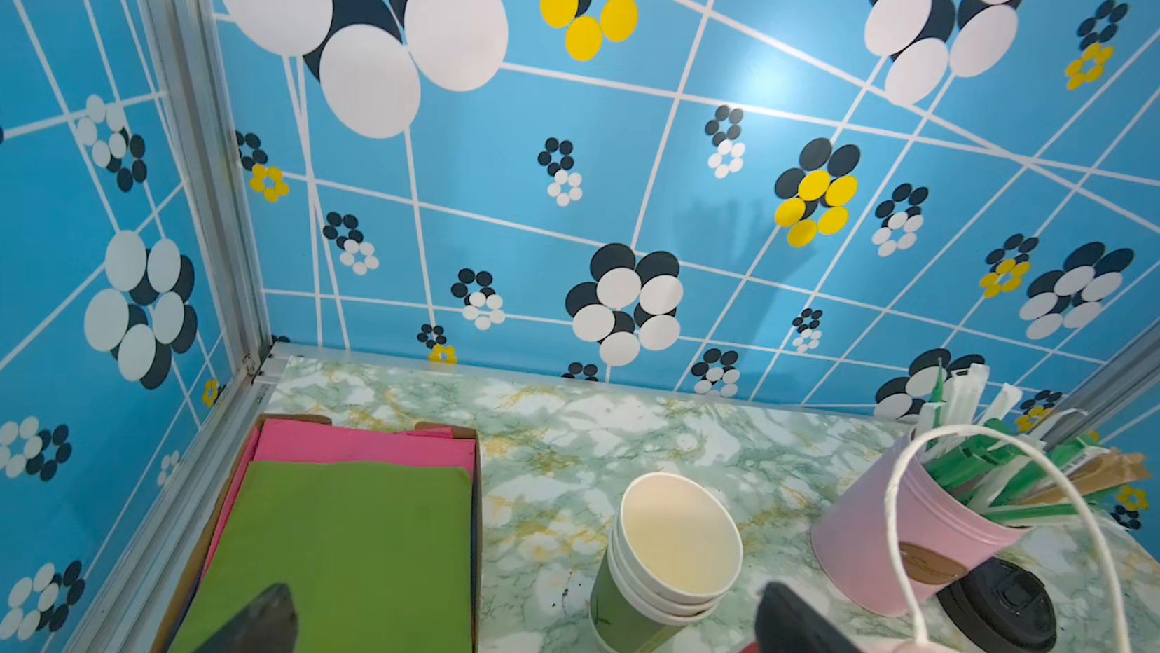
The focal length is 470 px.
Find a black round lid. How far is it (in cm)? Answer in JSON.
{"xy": [1000, 607], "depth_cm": 45.8}
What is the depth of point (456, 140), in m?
0.490
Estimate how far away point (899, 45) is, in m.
0.439
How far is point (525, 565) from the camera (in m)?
0.450
